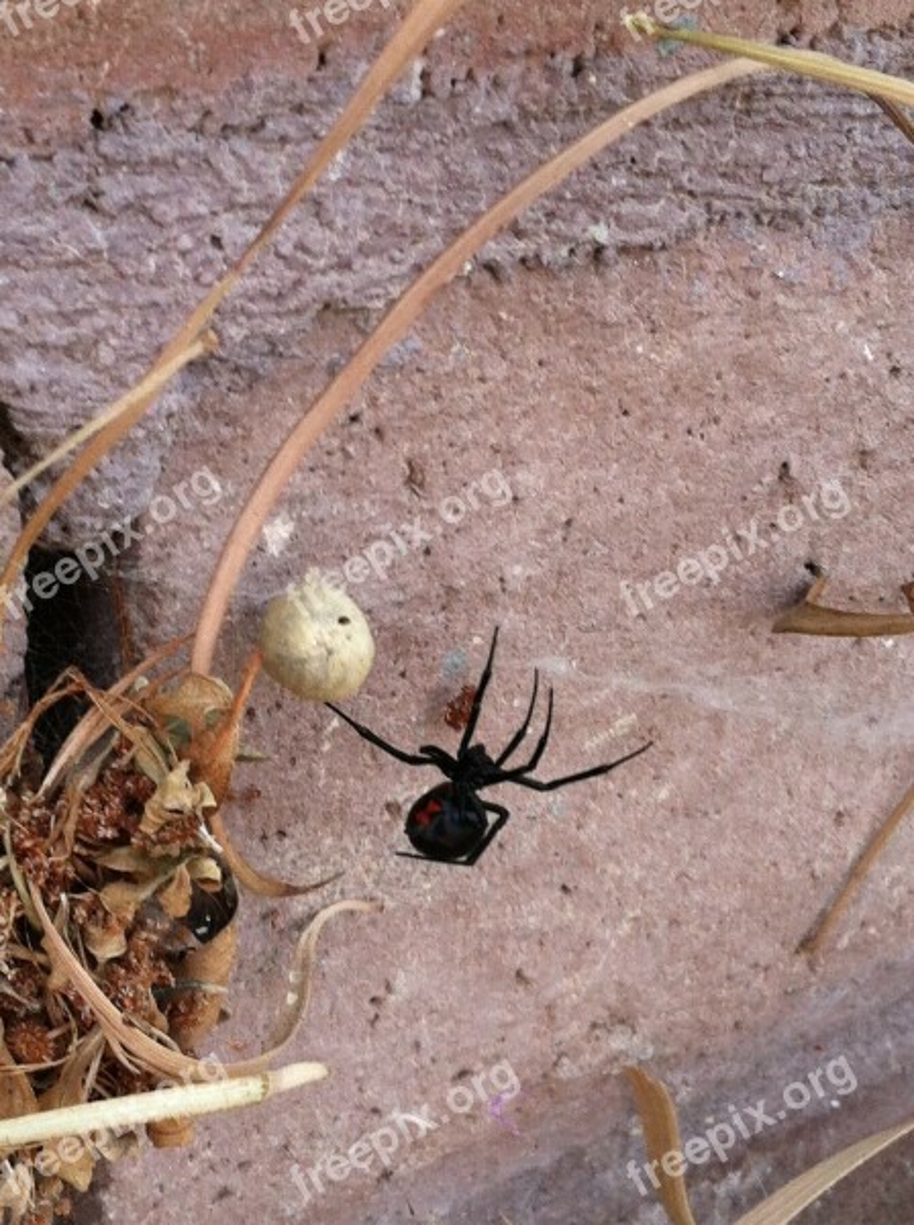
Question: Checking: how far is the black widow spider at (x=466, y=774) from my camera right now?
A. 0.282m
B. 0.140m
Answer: A

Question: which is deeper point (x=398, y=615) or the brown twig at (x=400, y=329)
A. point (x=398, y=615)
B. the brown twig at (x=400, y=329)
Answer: A

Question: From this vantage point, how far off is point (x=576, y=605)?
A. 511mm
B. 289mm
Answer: B

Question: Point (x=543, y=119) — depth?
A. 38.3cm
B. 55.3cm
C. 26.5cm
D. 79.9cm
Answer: C

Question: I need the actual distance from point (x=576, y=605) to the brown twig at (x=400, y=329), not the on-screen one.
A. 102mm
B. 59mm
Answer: B

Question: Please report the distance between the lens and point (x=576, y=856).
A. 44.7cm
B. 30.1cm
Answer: B

